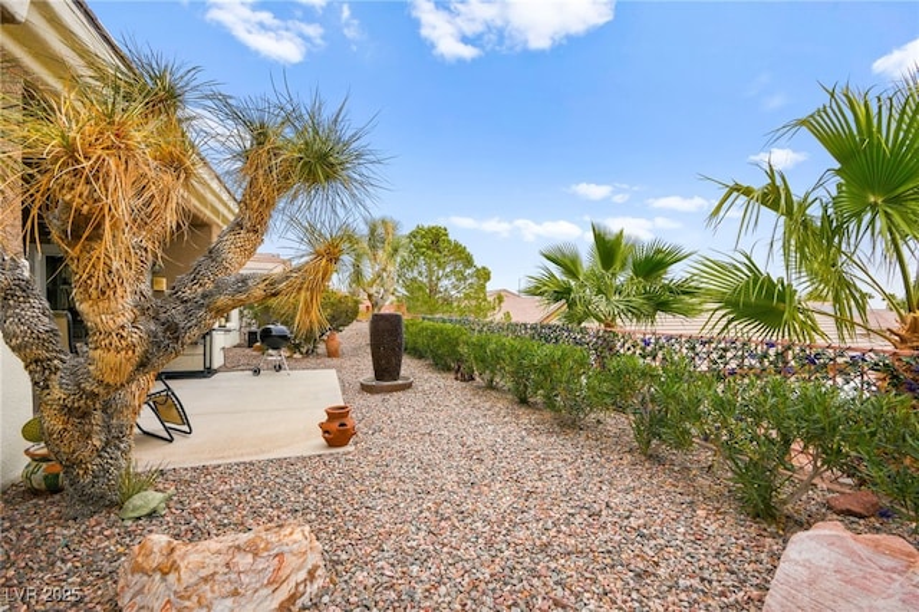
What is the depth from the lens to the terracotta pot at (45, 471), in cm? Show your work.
Opposite edges: (41, 443), (41, 493)
Actual span across the view ≈ 33.3 cm
Span in the image = 493 - 443 = 50 px
Focal length ≈ 410 px
Depth = focal length × actual span / span in the image = 410 × 33.3 / 50 = 273.1 cm
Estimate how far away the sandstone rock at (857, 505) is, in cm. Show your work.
Opposite edges: (827, 504), (880, 504)
Actual span across the view ≈ 35.8 cm
Span in the image = 880 - 827 = 53 px
Depth = focal length × actual span / span in the image = 410 × 35.8 / 53 = 276.9 cm
